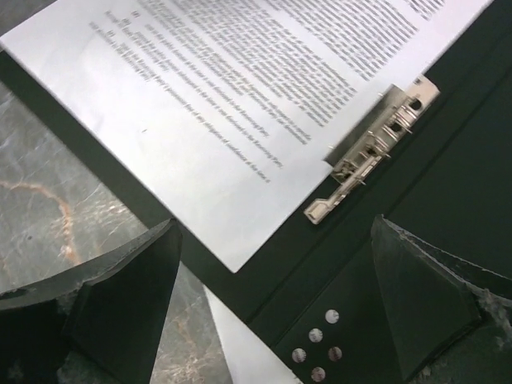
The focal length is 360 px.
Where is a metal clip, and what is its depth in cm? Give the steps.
Pixel: (380, 131)
Opposite edges: (349, 131), (380, 160)
Size in pixels = √((380 - 349)² + (160 - 131)²) = 42 px
True size ≈ 2.8 cm
Depth = focal length · true size / size in pixels = 360 · 2.8 / 42 = 24.0 cm
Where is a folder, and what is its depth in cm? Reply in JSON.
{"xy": [501, 180], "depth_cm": 23.9}
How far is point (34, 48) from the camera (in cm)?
23.4
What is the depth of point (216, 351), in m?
0.21
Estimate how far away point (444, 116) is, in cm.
24.6
